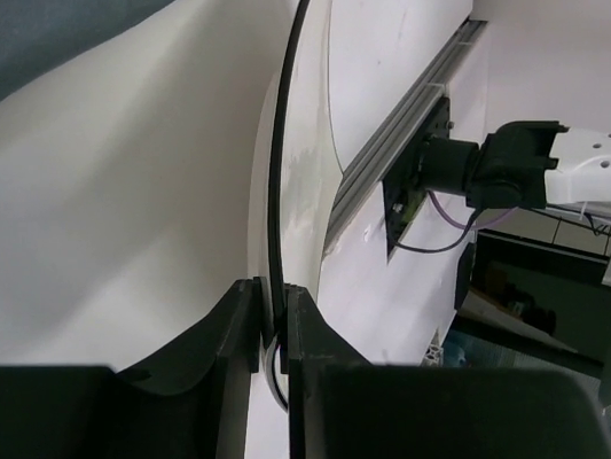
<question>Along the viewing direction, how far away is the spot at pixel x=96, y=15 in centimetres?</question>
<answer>17.7</answer>
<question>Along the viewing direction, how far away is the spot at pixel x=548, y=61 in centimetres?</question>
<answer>67.7</answer>
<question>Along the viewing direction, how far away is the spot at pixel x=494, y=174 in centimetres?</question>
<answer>47.2</answer>
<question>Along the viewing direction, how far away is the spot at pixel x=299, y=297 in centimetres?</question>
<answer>12.7</answer>
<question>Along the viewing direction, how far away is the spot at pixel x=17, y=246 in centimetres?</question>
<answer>17.4</answer>
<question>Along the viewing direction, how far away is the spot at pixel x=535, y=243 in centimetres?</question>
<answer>367.5</answer>
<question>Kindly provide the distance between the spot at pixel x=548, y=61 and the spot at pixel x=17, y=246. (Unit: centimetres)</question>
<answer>73.4</answer>
